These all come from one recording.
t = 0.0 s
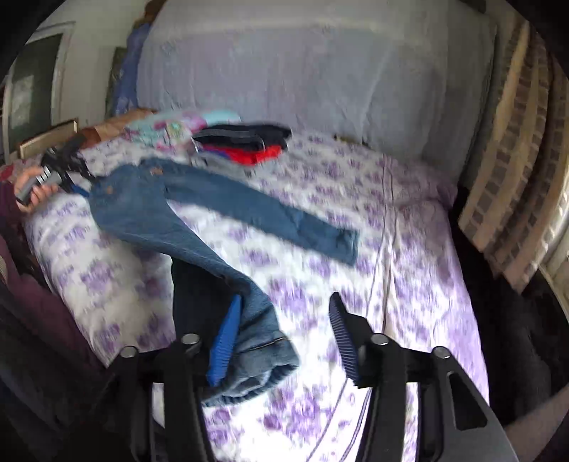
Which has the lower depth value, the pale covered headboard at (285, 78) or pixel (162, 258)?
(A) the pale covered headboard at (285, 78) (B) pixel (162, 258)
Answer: (B)
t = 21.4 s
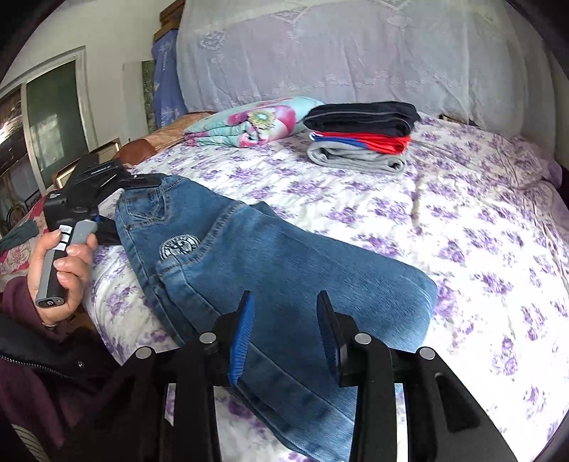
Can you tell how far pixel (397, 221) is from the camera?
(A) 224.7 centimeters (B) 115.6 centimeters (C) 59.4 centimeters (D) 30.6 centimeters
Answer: (D)
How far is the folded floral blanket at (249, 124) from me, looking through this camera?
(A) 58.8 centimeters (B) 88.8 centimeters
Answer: (A)
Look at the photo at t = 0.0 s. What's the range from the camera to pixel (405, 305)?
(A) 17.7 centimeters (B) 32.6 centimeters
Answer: (B)
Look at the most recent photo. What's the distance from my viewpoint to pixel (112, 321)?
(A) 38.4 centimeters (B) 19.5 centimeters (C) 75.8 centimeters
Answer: (B)
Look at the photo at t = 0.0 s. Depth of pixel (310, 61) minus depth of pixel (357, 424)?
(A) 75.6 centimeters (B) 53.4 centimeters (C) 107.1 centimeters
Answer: (B)
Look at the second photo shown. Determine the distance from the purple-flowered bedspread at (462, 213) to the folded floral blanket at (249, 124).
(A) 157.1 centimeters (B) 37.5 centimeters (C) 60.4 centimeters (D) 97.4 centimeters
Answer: (C)
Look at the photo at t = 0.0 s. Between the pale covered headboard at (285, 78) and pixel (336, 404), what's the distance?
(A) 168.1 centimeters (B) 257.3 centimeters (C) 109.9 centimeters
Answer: (C)
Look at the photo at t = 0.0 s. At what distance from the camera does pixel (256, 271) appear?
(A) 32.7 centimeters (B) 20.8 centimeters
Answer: (A)
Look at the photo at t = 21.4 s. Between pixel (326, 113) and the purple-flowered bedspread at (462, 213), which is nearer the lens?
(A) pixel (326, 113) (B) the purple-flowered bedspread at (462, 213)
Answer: (B)
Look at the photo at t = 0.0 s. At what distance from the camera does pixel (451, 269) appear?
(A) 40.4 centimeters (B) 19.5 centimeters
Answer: (A)
